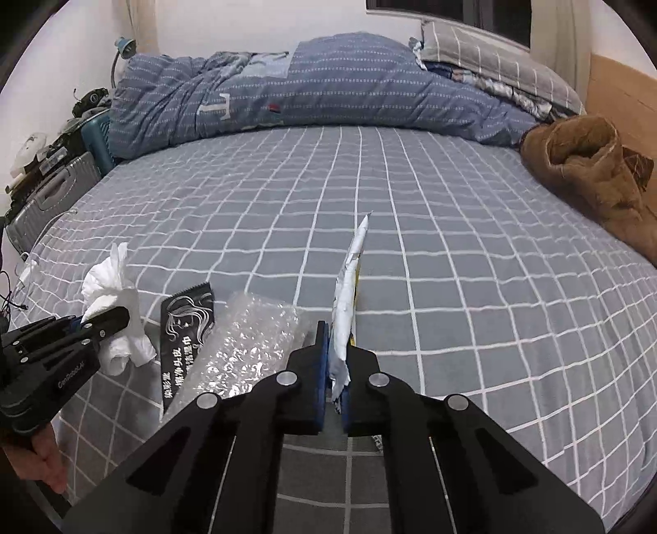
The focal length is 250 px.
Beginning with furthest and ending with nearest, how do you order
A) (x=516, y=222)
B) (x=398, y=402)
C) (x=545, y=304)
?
(x=516, y=222) > (x=545, y=304) > (x=398, y=402)

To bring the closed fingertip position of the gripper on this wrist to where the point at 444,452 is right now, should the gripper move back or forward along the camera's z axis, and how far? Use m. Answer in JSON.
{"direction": "back", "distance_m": 0.074}

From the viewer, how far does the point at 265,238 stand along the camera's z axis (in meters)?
0.28

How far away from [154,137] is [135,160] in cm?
12.3

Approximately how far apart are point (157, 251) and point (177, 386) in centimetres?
19.4

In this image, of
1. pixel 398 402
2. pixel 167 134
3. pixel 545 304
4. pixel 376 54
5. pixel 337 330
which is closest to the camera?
pixel 398 402

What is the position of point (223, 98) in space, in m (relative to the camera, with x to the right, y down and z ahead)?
(-0.329, -0.502, 0.576)

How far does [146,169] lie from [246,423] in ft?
2.66

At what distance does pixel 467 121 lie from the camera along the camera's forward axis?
0.56m

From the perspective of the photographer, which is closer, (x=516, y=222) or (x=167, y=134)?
(x=516, y=222)

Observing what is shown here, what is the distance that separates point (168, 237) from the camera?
11.54 inches

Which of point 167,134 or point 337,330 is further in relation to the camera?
point 167,134

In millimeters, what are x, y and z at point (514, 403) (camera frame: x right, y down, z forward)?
(135, 102, 135)

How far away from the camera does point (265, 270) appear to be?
0.24m

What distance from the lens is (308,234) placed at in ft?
0.93

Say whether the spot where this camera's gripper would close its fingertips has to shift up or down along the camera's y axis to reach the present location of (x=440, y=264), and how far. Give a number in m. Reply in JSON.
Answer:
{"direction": "up", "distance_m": 0.040}

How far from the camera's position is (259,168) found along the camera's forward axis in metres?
0.45

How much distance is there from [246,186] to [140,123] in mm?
619

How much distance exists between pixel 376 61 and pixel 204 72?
1.968 ft

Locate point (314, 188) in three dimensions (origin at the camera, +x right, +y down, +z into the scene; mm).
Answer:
(-31, -120, 372)

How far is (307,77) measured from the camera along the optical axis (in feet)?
1.75

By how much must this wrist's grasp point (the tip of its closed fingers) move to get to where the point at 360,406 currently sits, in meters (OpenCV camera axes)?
(0.007, 0.007, -0.059)

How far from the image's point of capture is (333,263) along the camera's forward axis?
0.811ft

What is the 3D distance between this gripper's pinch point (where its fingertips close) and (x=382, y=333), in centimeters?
7.2

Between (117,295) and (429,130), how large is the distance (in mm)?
765

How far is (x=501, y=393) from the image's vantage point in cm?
14.3

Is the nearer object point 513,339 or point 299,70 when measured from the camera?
point 513,339
